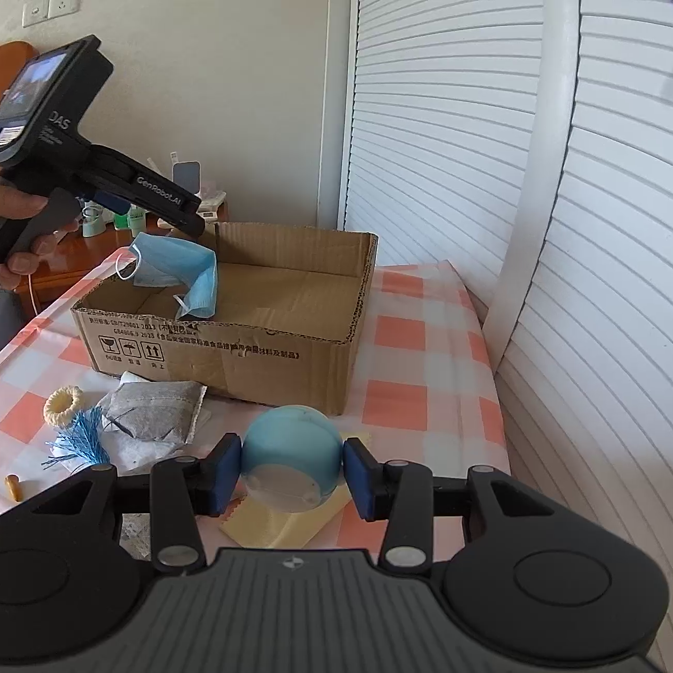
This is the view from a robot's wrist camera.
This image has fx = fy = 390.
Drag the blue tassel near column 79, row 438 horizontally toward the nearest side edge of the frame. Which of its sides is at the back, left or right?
right
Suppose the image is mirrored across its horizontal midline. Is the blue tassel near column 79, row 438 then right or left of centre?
left
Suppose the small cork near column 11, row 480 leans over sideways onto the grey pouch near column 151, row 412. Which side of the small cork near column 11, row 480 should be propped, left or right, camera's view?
right
